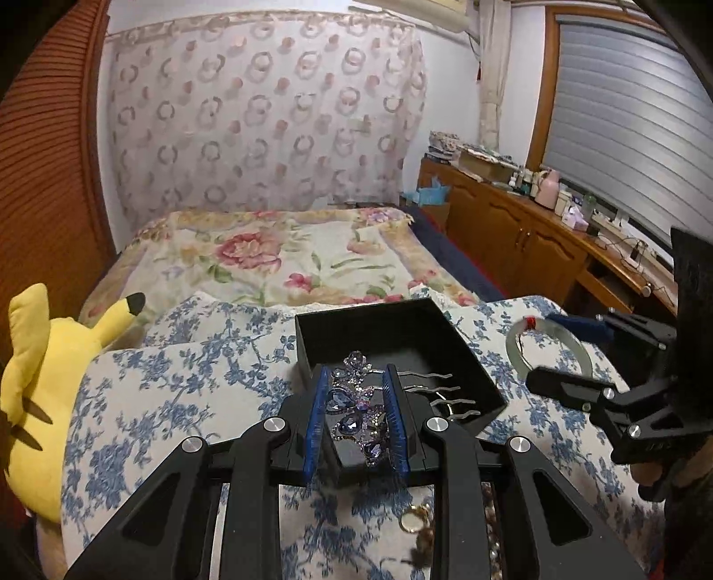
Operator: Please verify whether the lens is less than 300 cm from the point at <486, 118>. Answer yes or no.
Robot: Yes
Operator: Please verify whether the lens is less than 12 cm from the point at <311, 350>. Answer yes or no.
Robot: No
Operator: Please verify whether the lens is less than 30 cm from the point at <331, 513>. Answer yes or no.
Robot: Yes
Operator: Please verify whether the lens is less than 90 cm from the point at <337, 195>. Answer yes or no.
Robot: No
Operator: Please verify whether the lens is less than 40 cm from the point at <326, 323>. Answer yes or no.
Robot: Yes
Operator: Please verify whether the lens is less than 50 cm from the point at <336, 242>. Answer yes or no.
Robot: No
